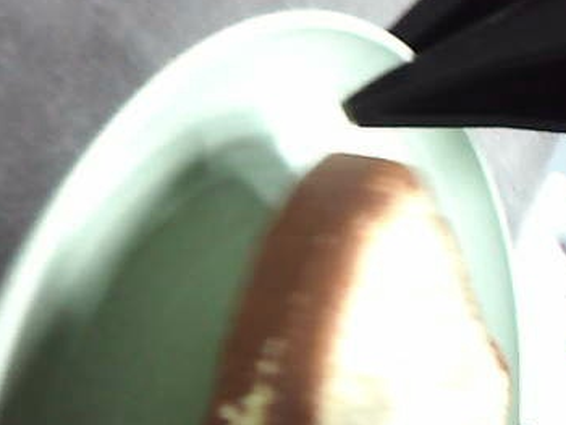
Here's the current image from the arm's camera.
### For this image, determine the depth of the surface at (183, 37). Measure in centimeters.
32.9

### How far away does the surface at (456, 18) sit from the point where this was shot? Measure in centimeters.
19.5

### Distance of the surface at (321, 364) from the lens? Measure in centimeters.
9.1

